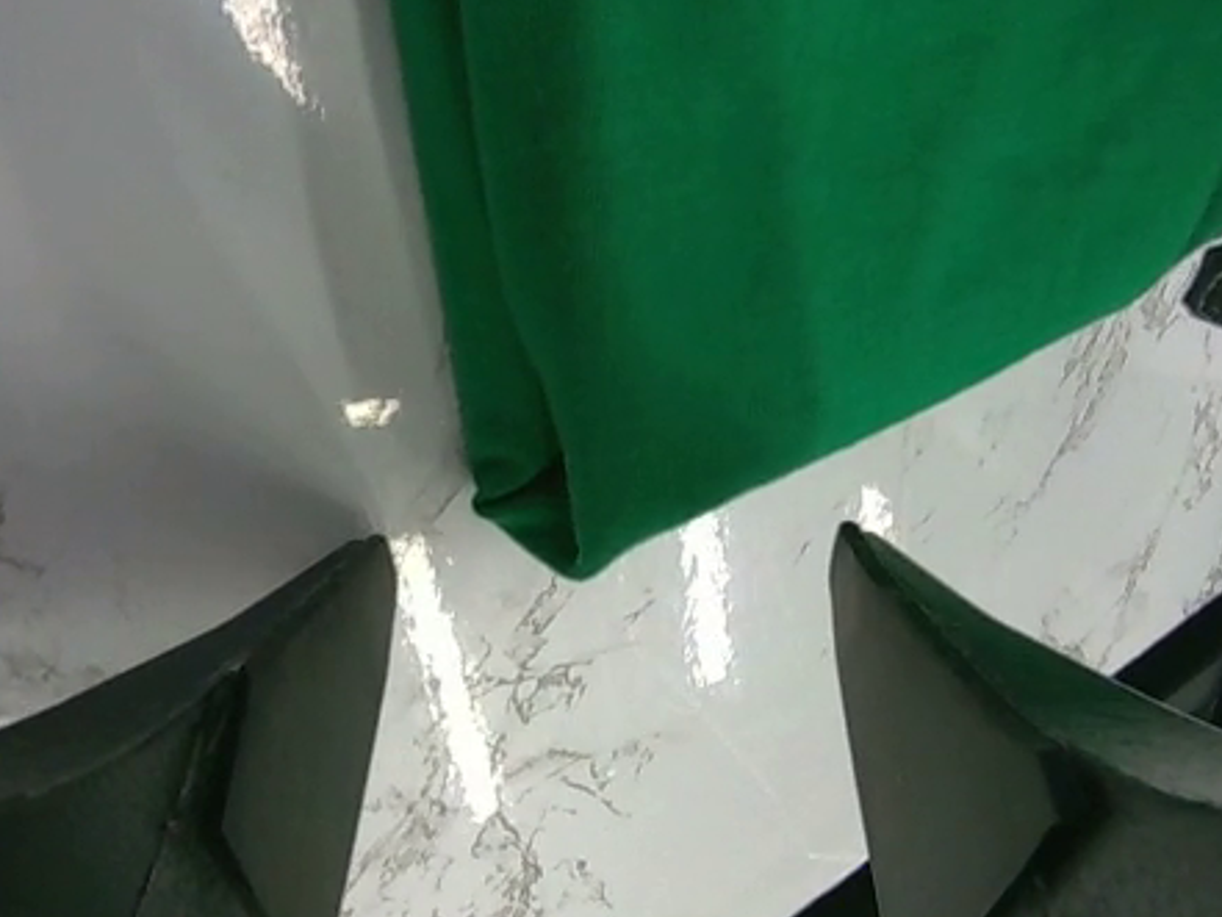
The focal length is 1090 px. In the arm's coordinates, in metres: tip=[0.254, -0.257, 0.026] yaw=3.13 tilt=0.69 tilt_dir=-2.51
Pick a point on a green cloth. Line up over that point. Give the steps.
Green cloth: at (832, 76)
Going straight down, the gripper lands at: (605, 561)
Gap right in the picture ~ 0.030 m
Gap up in the picture ~ 0.062 m
Picture right, in the arm's axes = (cos(yaw), sin(yaw)) = (cos(3.13), sin(3.13)) = (-1.000, 0.012)
Picture up, in the arm's axes = (-sin(yaw), cos(yaw)) = (-0.012, -1.000)
Move = gap right * picture right + gap up * picture up = 0.030 * (-1.000, 0.012) + 0.062 * (-0.012, -1.000) = (-0.031, -0.062) m
Goal = tip + move = (0.254, -0.257) + (-0.031, -0.062) = (0.223, -0.319) m
Length of the move = sqrt((-0.031)**2 + (-0.062)**2) = 0.069 m
Already lined up (within 0.02 m)? 0.069 >= 0.02, so no
